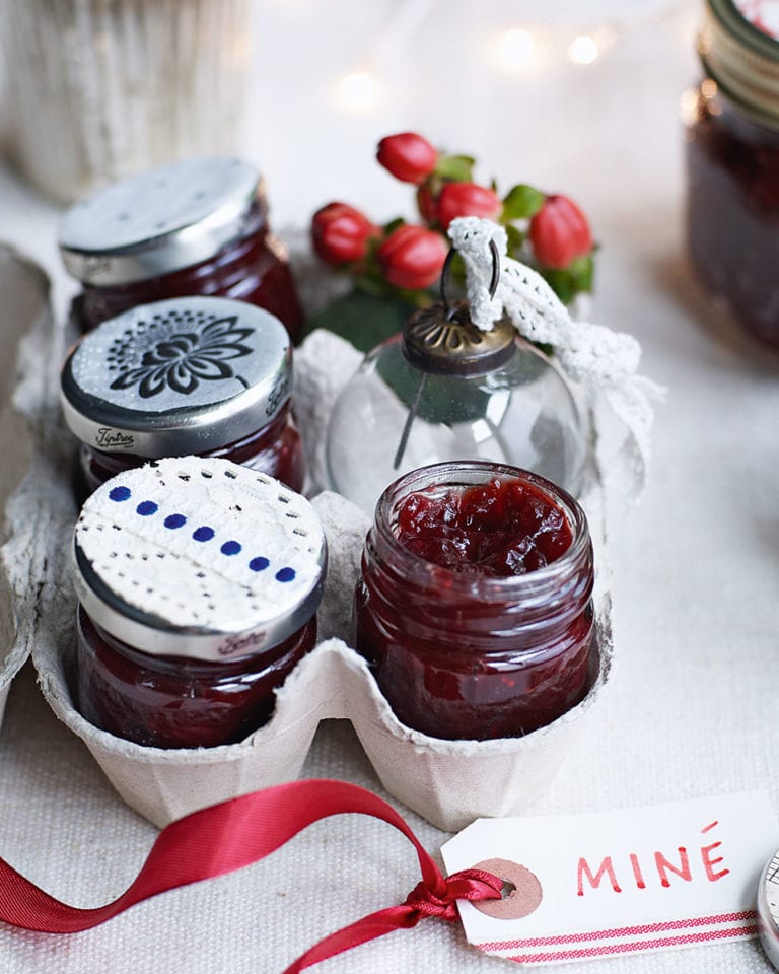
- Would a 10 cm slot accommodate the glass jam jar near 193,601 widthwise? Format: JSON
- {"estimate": true}
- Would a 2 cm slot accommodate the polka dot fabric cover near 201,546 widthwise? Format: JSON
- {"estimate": false}
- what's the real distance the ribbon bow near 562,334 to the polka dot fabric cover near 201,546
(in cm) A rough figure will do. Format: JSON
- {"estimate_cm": 9}
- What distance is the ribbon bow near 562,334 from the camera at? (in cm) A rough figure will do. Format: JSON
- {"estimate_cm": 35}
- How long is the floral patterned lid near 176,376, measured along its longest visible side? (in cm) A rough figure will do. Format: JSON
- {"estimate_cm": 4}
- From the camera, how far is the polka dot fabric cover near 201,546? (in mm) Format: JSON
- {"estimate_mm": 312}
